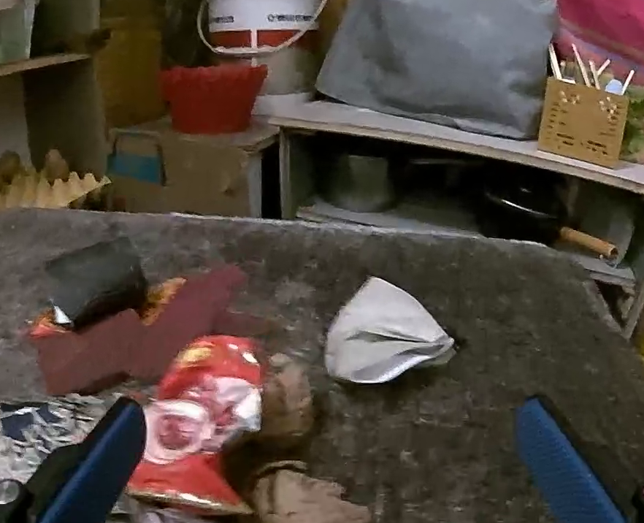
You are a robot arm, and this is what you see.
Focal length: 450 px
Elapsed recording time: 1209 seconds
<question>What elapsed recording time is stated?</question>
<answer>1209 seconds</answer>
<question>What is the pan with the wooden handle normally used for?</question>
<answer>Cooking food</answer>
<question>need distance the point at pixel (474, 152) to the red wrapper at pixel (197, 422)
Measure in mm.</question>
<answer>Approximately 652 millimeters.</answer>
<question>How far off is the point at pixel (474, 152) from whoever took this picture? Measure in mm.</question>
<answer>Approximately 700 millimeters.</answer>
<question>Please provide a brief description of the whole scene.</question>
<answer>A dark, rough-textured surface holds several crumpled wrappers and pieces of paper, with two blue gripper fingers visible at the lower edges. Behind it, shelves and boxes hold household items, including a red basket-like container, a white bucket, a large grey bag and cookware.</answer>
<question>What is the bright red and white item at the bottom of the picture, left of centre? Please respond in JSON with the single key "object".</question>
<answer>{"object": "crumpled wrapper"}</answer>
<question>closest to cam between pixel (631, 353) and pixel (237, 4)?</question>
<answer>Pixel (631, 353).</answer>
